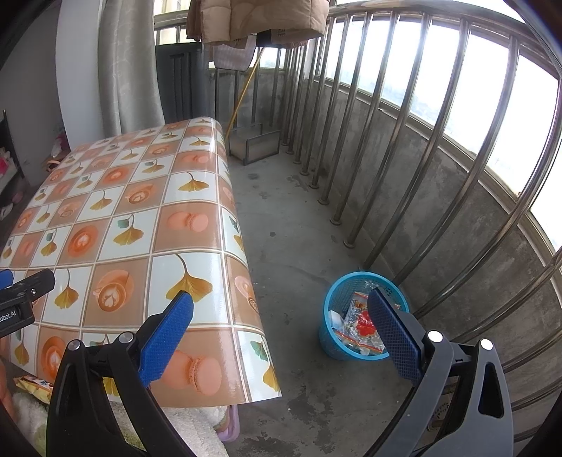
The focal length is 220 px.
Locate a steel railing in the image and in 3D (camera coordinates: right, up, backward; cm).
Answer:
[387, 156], at (35.8, 25.3, -62.1)

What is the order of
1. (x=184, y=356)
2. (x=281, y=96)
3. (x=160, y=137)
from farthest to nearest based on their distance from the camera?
(x=281, y=96) → (x=160, y=137) → (x=184, y=356)

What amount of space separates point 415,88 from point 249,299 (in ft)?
2.270

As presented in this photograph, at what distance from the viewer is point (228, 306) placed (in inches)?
8.40

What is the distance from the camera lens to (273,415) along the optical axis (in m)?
0.457

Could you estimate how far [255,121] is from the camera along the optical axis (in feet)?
5.254

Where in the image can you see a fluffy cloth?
(32, 418)

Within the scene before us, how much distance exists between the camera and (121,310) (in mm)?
180

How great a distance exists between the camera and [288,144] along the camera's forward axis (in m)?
1.551

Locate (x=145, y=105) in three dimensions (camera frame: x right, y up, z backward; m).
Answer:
(-0.631, 0.604, -0.749)

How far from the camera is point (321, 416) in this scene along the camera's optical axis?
459mm

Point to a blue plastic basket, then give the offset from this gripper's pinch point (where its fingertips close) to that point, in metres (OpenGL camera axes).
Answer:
(332, 338), offset (0.120, -0.202, -0.311)

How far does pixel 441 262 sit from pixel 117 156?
41.16 inches

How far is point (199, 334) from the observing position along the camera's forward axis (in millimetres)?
181

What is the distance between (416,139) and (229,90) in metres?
1.366

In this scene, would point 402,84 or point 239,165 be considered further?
point 239,165

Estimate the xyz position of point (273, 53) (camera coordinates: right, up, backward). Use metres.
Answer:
(-0.045, 1.340, -1.205)

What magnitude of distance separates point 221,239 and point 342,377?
58.7 centimetres

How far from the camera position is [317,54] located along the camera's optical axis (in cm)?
94.7

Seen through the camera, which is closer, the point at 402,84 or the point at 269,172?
the point at 402,84
